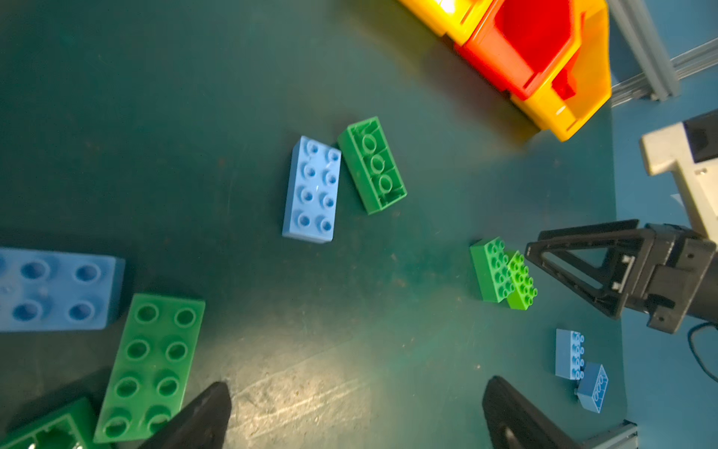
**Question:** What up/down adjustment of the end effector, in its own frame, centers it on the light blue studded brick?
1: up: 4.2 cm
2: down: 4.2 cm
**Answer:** 1

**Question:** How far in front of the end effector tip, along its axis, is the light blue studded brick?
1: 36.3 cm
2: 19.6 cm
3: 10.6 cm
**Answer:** 3

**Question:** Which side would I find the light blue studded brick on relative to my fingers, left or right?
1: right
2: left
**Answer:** 2

